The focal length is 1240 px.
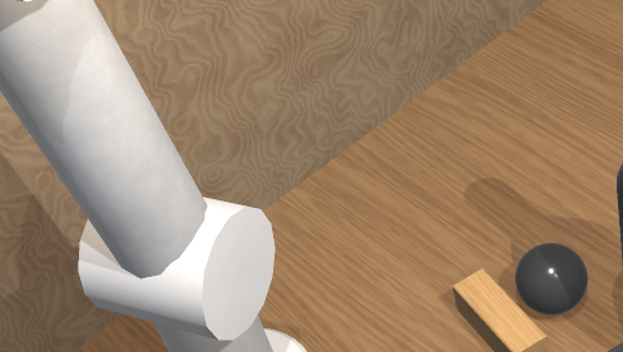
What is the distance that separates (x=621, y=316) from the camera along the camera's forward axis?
972 millimetres

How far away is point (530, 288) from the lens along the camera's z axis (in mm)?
958

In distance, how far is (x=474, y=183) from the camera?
3.636 ft

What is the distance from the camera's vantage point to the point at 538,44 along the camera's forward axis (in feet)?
4.001

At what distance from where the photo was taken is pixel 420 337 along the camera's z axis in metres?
1.003

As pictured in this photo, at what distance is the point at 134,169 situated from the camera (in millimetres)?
742

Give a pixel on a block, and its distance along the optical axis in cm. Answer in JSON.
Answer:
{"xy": [502, 323], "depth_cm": 95.1}

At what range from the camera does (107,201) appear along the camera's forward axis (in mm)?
753

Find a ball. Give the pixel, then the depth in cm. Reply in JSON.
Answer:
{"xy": [550, 278], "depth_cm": 95.0}

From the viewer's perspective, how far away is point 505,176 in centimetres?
110.6
